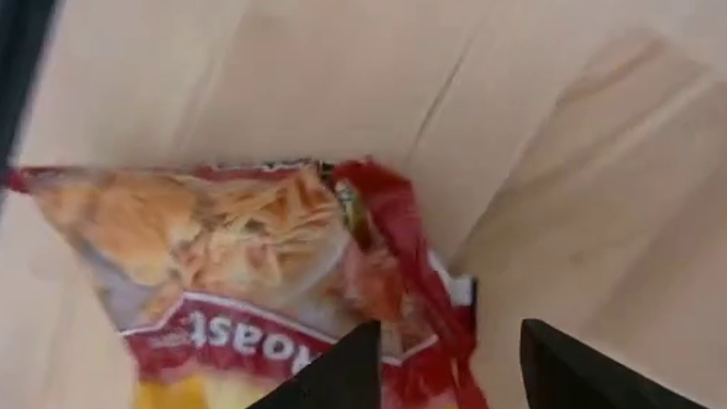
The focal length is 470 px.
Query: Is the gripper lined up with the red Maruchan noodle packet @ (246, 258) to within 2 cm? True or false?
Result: False
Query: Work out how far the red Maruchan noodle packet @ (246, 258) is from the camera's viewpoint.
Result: 11.3 cm
